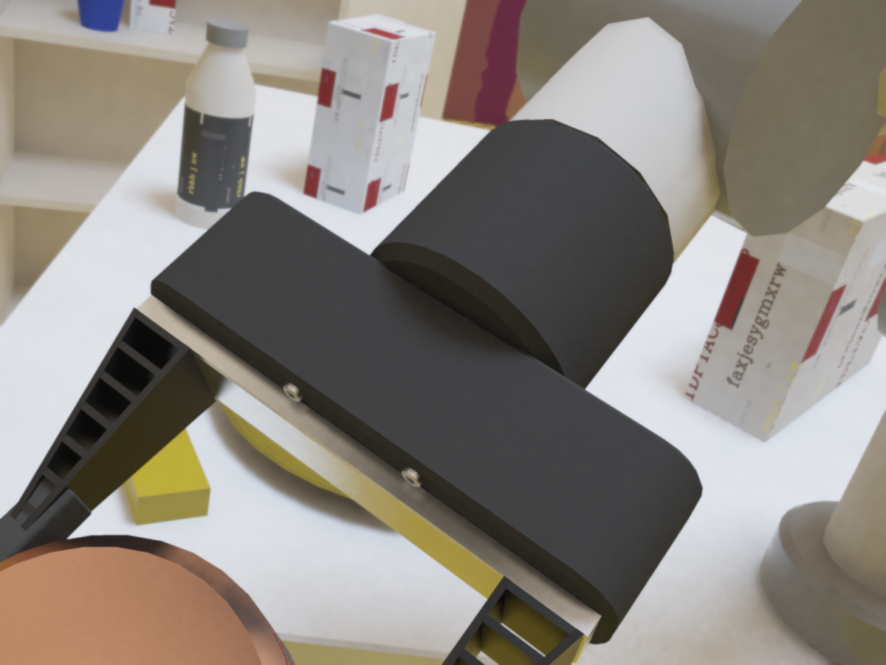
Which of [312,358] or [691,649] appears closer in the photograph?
[312,358]

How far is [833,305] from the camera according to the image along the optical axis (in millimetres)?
588

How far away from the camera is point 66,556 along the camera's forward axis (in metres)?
0.188

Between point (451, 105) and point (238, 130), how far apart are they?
3201mm

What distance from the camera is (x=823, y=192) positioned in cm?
27.9

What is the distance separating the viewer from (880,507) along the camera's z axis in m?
0.435

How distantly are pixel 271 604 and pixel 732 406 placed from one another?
0.357 meters

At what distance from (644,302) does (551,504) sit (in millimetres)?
67

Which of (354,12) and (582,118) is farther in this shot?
(354,12)

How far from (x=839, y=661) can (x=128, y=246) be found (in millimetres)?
526

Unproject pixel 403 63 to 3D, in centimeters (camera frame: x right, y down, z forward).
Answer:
(-3.4, -22.9, 80.1)

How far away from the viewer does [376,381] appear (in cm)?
20.6

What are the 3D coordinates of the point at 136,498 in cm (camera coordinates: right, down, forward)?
(-13.9, 7.5, 42.6)

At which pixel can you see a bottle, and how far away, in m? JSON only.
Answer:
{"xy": [216, 128], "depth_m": 0.699}

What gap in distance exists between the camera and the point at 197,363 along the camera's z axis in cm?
22.4

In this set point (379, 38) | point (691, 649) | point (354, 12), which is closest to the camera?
point (691, 649)

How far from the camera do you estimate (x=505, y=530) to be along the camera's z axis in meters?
0.188

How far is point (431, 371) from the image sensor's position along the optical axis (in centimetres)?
20.7
